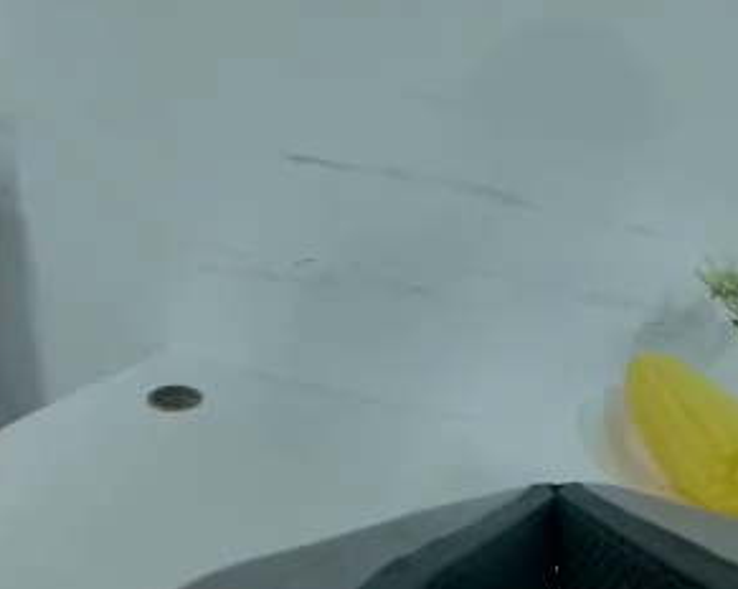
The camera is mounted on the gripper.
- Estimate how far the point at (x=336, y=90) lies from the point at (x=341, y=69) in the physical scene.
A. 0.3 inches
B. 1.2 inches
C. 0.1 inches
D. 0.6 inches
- B
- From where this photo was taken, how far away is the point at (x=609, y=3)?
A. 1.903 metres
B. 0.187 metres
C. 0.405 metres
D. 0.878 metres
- C
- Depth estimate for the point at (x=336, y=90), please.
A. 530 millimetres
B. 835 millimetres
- A
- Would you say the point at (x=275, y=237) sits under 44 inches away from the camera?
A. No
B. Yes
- B
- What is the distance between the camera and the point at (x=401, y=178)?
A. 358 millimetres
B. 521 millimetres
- B
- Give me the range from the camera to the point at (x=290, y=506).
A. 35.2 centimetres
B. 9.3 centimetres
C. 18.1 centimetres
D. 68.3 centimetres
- A
